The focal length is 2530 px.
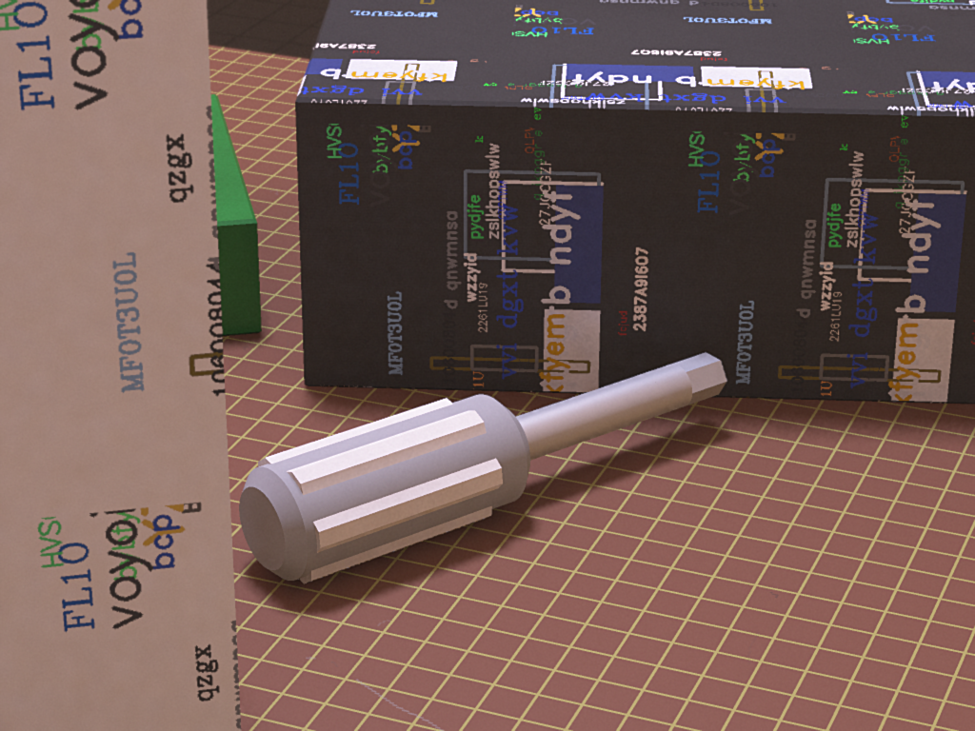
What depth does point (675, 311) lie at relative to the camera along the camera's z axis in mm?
541

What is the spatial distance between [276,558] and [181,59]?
0.159 metres

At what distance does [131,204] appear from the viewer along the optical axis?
34.1cm

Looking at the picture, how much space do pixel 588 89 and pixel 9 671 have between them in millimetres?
211

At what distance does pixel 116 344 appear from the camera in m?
0.349

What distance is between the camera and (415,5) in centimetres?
57.9

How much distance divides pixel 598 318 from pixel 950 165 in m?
0.081

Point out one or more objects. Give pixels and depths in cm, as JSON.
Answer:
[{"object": "screwdriver", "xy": [432, 469], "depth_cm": 48.3}]

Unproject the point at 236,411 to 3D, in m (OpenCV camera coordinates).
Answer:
(-0.054, 0.010, 0.544)

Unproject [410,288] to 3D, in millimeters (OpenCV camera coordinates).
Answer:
(-16, -16, 542)

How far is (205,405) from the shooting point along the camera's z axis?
0.356 m

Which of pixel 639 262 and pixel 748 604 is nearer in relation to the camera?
pixel 748 604

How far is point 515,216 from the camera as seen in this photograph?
1.749ft

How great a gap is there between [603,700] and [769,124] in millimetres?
138

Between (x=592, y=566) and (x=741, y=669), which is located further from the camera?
(x=592, y=566)

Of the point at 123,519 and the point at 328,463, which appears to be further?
the point at 328,463

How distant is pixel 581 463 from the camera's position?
524mm

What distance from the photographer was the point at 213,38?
9.101 feet
